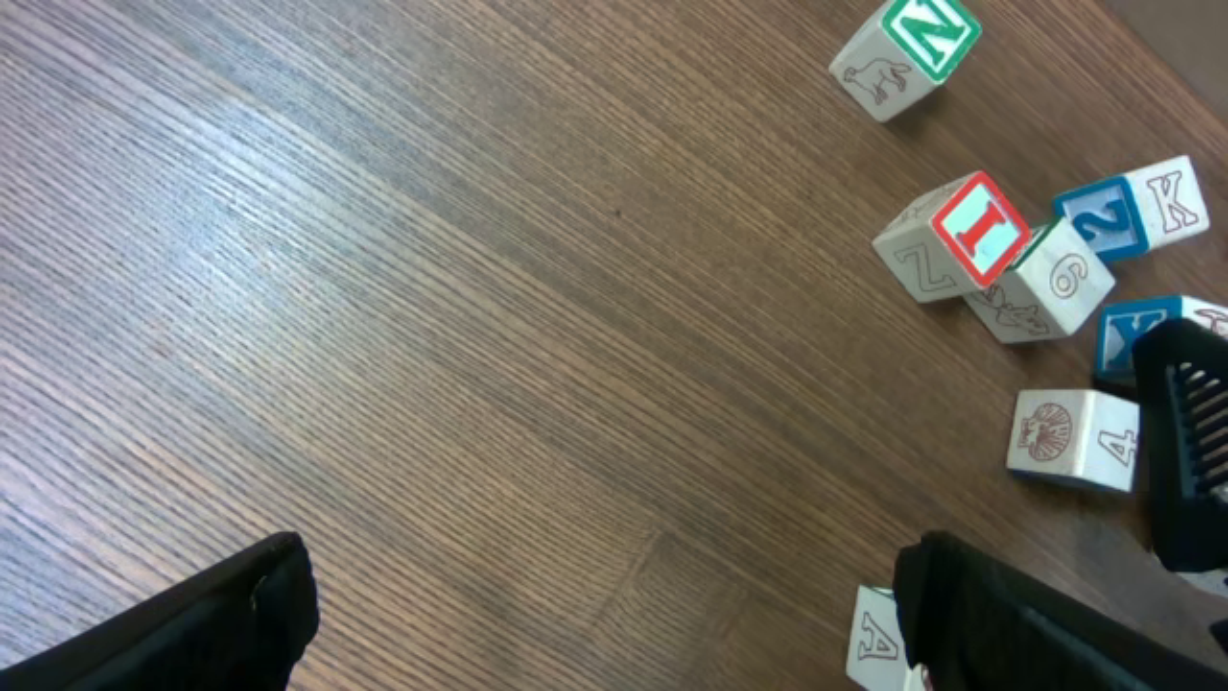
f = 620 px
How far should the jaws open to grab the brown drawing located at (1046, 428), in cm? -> around 1.6 centimetres
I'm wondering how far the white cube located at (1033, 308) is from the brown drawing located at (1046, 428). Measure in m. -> around 0.044 metres
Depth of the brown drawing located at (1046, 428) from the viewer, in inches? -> around 8.6 inches
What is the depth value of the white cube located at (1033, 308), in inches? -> around 8.3 inches
